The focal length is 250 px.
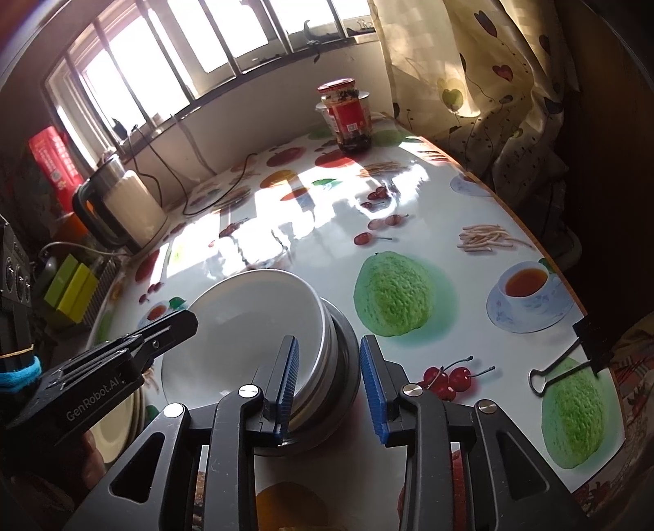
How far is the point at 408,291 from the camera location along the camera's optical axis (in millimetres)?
213

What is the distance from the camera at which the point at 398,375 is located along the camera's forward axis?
0.269ft

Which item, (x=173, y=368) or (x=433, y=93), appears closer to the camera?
(x=173, y=368)

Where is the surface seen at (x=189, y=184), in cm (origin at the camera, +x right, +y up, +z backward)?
(-40.4, 27.2, -62.4)

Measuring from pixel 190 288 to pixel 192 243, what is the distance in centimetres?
12.0

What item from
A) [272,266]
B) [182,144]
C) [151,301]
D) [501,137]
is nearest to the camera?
[272,266]

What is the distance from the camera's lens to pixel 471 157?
0.417 m

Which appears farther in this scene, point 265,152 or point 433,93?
point 265,152

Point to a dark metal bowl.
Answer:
(343, 351)

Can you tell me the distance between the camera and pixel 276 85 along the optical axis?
1.573ft

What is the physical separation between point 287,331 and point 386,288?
0.355 ft

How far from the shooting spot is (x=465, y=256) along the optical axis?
21.1 cm

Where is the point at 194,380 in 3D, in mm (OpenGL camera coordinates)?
(-86, -67, -138)

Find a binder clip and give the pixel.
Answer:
(572, 360)

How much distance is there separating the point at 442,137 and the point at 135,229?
0.717m

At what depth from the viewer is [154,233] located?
477mm

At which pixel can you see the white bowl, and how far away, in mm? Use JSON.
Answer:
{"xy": [245, 327], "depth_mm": 162}

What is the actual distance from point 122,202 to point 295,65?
0.513m

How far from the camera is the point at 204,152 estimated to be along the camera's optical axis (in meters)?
0.570

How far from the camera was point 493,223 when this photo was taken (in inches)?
8.66
